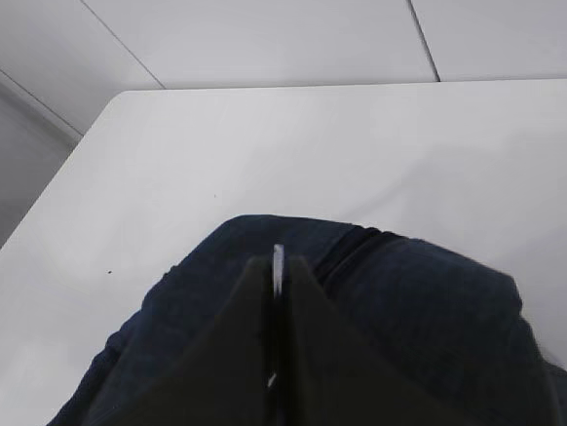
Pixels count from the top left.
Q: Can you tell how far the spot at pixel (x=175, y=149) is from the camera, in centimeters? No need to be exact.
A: 59
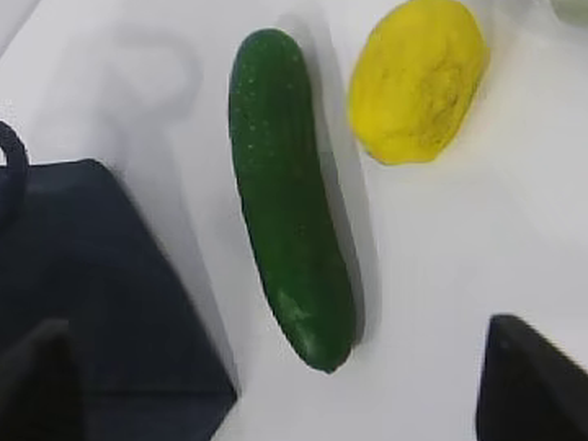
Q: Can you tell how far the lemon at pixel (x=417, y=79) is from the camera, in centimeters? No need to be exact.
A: 30
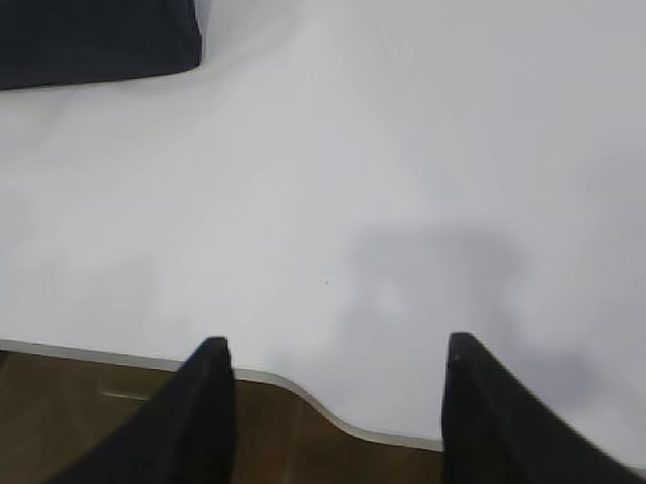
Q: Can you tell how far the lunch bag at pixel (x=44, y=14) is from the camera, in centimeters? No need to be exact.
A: 44
